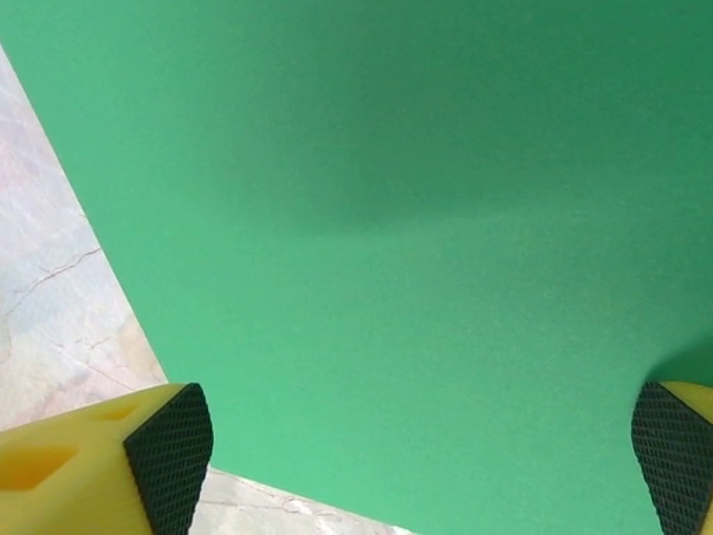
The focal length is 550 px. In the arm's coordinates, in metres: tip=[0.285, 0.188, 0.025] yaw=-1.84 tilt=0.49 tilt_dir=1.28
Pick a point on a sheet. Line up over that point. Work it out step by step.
Sheet: pixel (437, 146)
Where the gripper would land: (465, 348)
Gap right in the picture ≈ -0.005 m
Gap up in the picture ≈ 0.041 m
Picture right, in the arm's axes = (cos(yaw), sin(yaw)) = (cos(-1.84), sin(-1.84)) = (-0.266, -0.964)
Picture up, in the arm's axes = (-sin(yaw), cos(yaw)) = (0.964, -0.266)
Move = gap right × picture right + gap up × picture up = -0.005 × (-0.266, -0.964) + 0.041 × (0.964, -0.266) = (0.041, -0.006) m
New position = tip + move = (0.285, 0.188) + (0.041, -0.006) = (0.326, 0.182) m
Distance to move = √(0.041² + (-0.006)²) = 0.041 m
Lined up before moving (within 0.02 m)? 0.041 ≥ 0.02, so no
